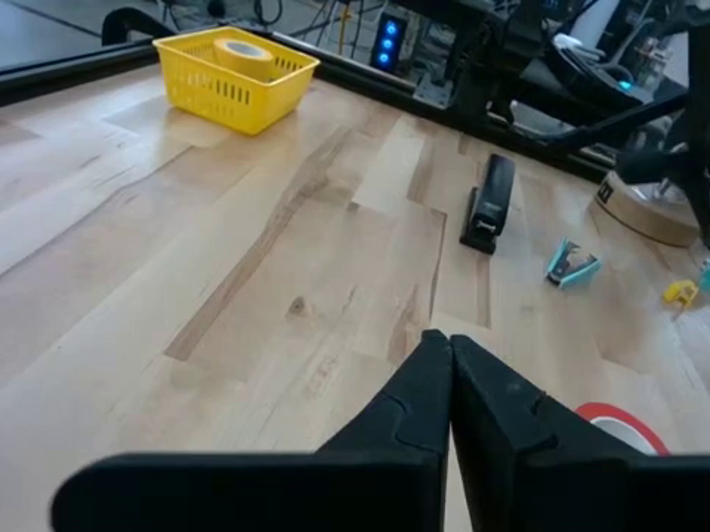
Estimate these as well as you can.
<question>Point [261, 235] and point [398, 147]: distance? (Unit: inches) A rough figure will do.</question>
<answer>about 10 inches</answer>
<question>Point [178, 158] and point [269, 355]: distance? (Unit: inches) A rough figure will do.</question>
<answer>about 8 inches</answer>
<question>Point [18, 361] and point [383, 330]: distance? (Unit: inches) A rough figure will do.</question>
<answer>about 7 inches</answer>
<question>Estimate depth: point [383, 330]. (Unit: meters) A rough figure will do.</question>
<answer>about 0.29 meters</answer>
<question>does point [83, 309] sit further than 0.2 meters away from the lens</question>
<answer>yes</answer>
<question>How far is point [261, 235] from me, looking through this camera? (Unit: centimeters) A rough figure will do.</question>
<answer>about 34 centimeters</answer>
